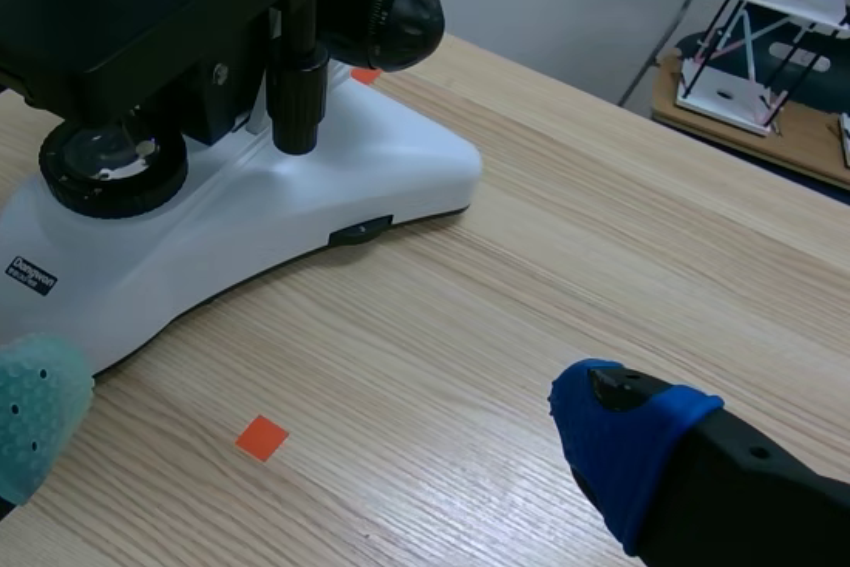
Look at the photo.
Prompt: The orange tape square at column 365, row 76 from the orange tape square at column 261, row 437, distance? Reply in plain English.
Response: Roughly 31.9 cm.

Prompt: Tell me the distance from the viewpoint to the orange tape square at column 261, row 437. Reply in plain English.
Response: I'd estimate 30.5 cm.

